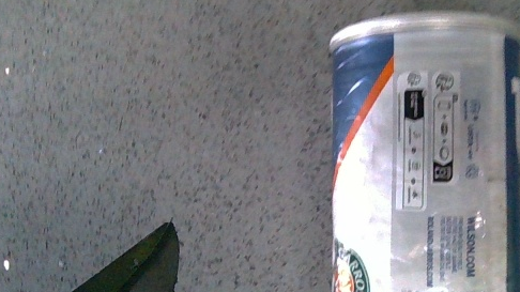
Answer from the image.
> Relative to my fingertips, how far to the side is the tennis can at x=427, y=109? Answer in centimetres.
Right 3.0 centimetres.
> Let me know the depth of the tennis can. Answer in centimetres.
About 14.1 centimetres.
